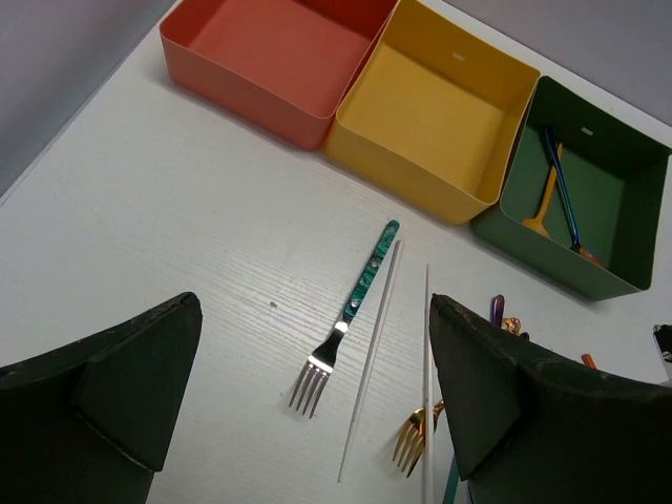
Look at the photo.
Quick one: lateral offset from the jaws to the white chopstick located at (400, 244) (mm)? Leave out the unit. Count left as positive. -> -79
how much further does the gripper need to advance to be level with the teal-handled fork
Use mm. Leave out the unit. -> 79
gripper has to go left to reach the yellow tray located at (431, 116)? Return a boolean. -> False
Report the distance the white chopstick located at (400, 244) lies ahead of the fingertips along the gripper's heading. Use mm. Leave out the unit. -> 200
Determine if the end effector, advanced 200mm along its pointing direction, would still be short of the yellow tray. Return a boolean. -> True
